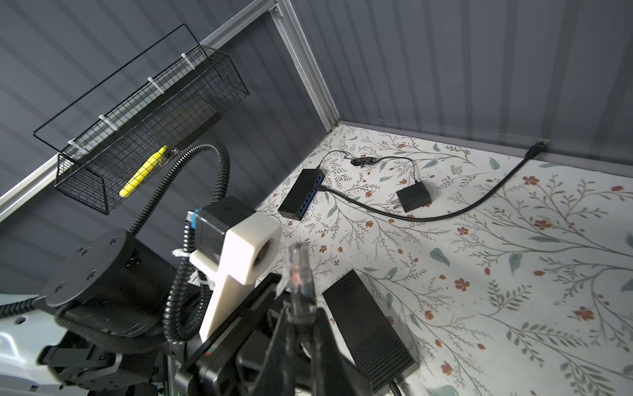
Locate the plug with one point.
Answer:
(297,271)

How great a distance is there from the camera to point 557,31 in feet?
0.92

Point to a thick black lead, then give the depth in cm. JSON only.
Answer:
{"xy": [445, 216], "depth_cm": 37.0}

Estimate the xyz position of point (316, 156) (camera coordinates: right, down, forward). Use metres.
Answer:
(0.037, -0.107, 0.688)

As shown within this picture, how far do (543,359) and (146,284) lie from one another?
386mm

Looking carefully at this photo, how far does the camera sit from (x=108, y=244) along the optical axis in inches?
6.64

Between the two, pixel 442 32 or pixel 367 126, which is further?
pixel 367 126

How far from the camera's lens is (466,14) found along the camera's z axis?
13.16 inches

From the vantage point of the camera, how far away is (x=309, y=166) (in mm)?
674

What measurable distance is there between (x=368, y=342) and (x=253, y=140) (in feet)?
1.85

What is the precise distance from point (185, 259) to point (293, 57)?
26.40 inches

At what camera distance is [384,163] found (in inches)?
20.58

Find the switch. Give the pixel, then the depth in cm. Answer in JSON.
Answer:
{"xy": [301, 194], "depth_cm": 56.8}

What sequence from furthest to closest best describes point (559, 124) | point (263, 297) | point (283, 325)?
point (559, 124)
point (263, 297)
point (283, 325)

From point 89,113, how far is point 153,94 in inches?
5.07

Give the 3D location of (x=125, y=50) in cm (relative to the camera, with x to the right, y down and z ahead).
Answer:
(-38.0, -28.4, 47.2)

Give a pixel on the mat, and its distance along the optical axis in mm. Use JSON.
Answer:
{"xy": [480, 256], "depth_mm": 315}

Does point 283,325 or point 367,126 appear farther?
point 367,126

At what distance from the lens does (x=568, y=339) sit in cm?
23.2

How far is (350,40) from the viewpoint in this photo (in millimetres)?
525

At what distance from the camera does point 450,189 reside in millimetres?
401
